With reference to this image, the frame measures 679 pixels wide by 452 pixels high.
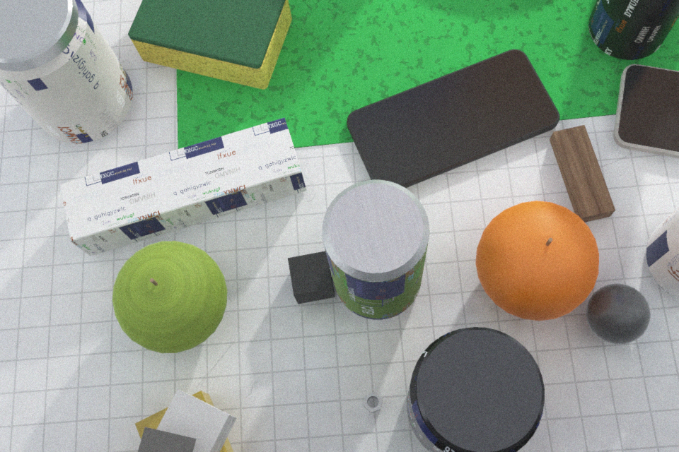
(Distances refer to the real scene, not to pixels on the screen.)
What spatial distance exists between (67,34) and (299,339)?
27.0cm

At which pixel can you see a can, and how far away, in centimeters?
(376, 247), 45.8 centimeters

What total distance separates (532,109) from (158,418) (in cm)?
36.8

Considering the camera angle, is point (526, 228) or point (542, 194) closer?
point (526, 228)

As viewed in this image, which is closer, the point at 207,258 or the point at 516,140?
the point at 207,258

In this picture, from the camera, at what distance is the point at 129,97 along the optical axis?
0.627 m

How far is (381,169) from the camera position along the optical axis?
0.595 m

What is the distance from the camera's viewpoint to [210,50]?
602 mm

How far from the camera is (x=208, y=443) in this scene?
49.1 cm

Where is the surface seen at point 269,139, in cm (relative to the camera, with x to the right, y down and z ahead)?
(-5.3, -6.6, 57.4)

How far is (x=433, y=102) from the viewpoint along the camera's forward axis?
61.1cm

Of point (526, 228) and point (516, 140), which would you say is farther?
point (516, 140)

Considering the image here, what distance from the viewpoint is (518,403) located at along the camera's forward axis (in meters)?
0.440

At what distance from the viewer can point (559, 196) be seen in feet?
1.934

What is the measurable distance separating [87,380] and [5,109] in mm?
248

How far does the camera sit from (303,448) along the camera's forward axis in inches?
21.27

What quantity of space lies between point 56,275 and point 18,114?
151mm

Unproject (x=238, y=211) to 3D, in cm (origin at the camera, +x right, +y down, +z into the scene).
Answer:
(-8.0, -1.2, 60.1)
